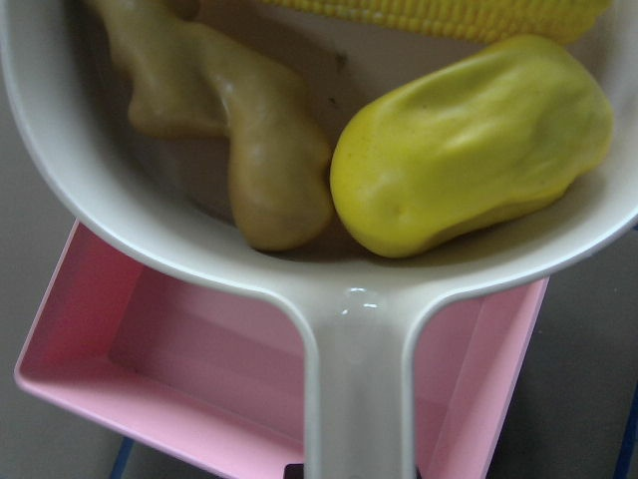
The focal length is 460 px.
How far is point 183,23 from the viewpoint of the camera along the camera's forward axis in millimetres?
152

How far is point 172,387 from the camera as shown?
409 millimetres

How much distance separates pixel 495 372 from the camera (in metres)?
0.328

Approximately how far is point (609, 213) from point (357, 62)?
101 millimetres

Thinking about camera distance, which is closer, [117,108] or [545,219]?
[545,219]

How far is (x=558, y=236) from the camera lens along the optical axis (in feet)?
0.451

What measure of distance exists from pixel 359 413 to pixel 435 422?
0.303 m

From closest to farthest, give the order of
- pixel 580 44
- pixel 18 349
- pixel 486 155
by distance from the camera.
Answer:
pixel 486 155 → pixel 580 44 → pixel 18 349

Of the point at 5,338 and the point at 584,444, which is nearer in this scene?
the point at 584,444

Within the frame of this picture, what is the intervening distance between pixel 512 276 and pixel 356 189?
5.0 cm

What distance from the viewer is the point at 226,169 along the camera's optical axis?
0.178 meters

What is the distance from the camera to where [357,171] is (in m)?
0.138

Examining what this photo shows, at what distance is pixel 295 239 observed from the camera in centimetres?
15.3

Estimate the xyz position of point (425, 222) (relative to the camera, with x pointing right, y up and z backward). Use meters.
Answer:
(0.031, 0.006, -0.134)

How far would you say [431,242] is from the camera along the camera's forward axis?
144mm

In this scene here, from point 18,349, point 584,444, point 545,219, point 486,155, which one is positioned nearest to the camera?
point 486,155

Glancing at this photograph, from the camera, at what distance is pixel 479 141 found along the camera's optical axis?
127 mm

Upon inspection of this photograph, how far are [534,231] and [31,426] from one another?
18.27 inches

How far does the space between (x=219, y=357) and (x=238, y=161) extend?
0.299 m

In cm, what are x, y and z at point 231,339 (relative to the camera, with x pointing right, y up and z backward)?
(-7.8, -8.7, -41.2)

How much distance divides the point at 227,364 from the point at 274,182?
0.301m

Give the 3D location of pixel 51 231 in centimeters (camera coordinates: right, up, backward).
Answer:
(-25.8, 1.1, -44.6)

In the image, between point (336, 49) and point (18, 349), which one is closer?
point (336, 49)
